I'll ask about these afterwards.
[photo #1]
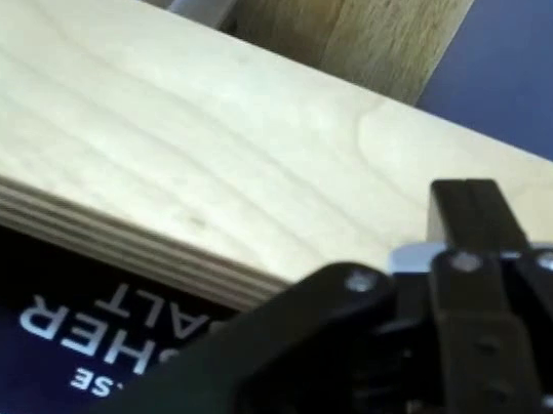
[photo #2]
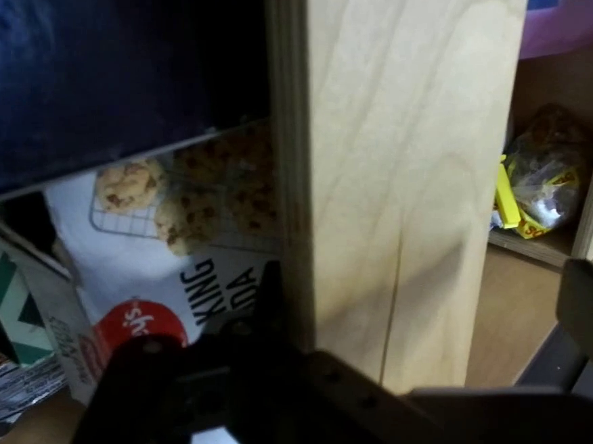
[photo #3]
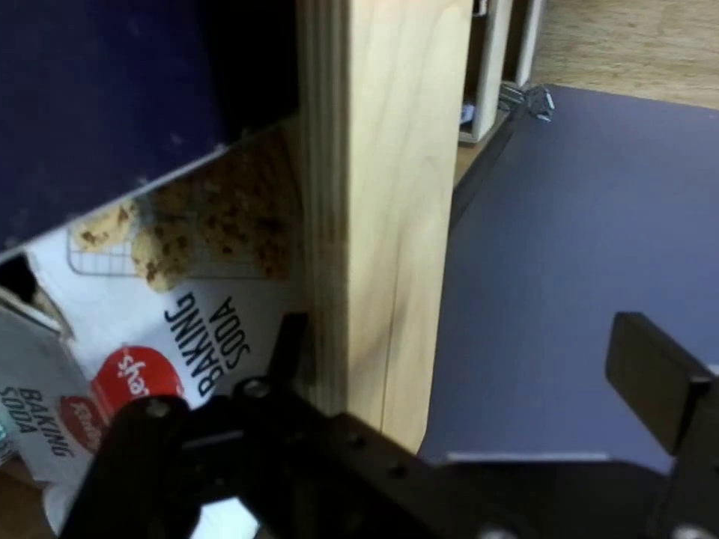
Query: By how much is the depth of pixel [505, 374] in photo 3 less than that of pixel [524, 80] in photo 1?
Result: 50.1 cm
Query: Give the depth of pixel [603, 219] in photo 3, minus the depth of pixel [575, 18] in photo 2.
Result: 30.7 cm
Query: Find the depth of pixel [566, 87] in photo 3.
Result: about 118.8 cm
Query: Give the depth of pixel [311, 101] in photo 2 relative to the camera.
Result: about 9.9 cm
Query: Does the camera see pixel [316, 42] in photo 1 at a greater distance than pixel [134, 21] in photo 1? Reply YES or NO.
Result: YES
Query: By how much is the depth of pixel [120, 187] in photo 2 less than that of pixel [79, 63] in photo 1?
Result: 4.5 cm
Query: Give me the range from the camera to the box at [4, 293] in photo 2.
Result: about 17.9 cm
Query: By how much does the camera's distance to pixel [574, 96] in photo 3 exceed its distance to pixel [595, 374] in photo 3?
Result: about 76.2 cm
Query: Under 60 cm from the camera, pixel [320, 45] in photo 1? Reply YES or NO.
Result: NO
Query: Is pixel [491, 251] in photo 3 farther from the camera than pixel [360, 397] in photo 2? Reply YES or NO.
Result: YES
